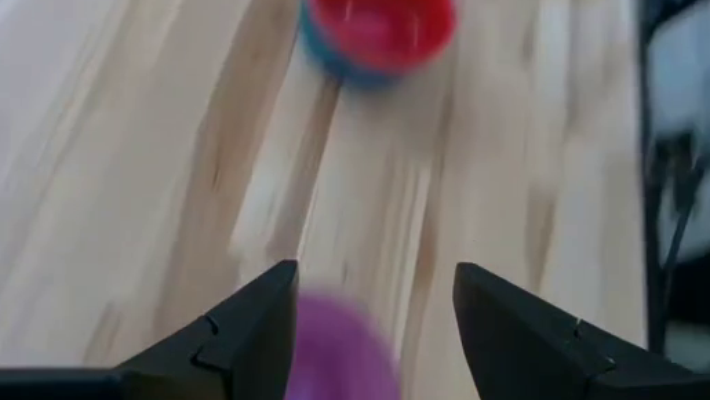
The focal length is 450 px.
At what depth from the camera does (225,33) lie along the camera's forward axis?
0.342 meters

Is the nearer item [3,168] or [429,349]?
[3,168]

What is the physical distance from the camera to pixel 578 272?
413 millimetres

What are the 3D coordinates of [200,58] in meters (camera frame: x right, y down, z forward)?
(-0.115, -0.105, 0.330)

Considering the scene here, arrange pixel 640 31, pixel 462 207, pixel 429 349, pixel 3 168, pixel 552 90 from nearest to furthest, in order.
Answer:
pixel 3 168, pixel 429 349, pixel 462 207, pixel 552 90, pixel 640 31

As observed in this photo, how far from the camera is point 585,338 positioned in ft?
0.221

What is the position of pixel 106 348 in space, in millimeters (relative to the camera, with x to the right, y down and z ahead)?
(-150, 89, 262)

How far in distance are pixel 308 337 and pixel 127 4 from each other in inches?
10.66

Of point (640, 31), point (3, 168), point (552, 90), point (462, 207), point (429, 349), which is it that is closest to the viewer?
point (3, 168)

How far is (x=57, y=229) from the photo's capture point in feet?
0.882

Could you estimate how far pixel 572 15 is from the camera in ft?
1.702

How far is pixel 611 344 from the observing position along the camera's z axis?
0.216 ft

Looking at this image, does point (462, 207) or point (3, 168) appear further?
point (462, 207)

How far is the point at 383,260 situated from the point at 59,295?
0.216m

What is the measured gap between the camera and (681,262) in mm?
452

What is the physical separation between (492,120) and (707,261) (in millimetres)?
270

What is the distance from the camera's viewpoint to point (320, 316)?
0.312 metres

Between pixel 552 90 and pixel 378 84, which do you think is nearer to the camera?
pixel 378 84

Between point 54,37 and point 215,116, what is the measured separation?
0.117 meters

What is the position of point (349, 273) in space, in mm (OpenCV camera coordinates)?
(-4, 55, 331)

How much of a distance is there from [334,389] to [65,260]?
189 millimetres

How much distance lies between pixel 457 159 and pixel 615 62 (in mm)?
275

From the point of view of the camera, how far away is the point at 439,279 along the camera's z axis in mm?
358
